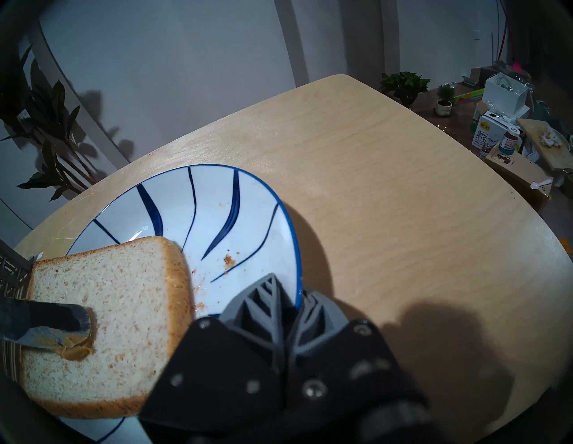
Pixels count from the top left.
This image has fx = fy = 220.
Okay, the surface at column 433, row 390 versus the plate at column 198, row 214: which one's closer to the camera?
the surface at column 433, row 390
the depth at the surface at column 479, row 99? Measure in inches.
around 44.1 in
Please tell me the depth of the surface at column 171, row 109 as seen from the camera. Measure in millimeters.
around 1343 mm
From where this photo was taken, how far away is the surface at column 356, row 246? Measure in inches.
around 5.4 in
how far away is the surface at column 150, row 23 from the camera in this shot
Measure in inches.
around 37.1 in
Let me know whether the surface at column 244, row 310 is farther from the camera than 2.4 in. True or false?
true
